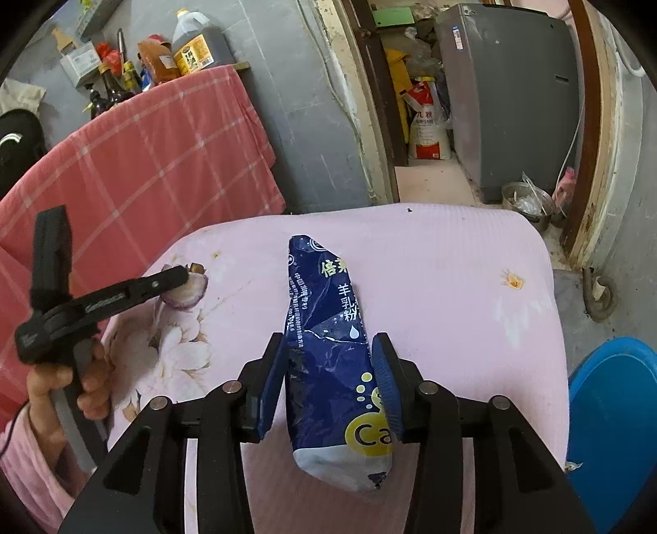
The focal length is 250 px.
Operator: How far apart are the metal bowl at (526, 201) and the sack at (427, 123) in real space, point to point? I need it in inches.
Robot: 29.9 inches
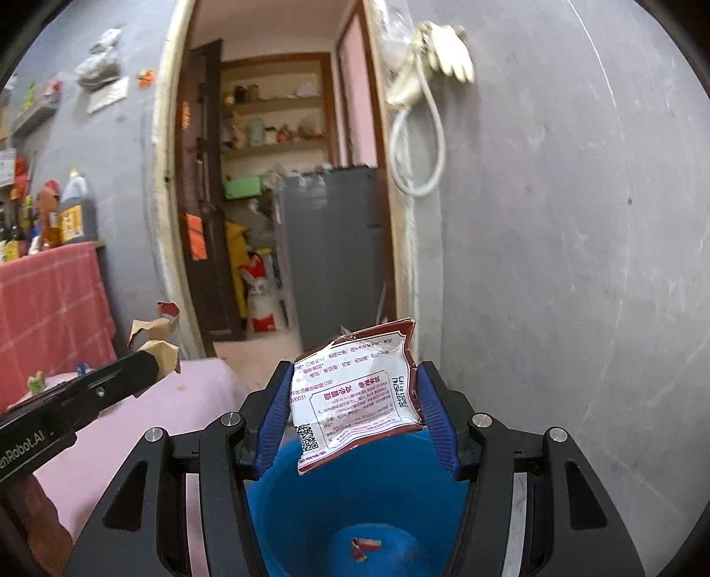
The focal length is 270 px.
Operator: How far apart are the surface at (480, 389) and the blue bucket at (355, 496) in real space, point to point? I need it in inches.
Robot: 21.2 inches
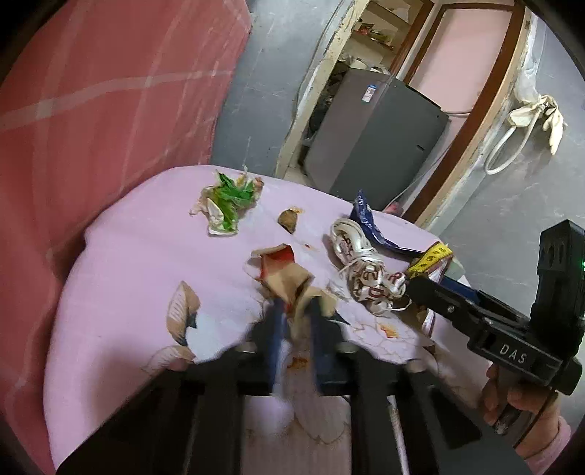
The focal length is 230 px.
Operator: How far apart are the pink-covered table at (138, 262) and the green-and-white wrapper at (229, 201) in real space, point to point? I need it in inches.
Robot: 3.1 inches
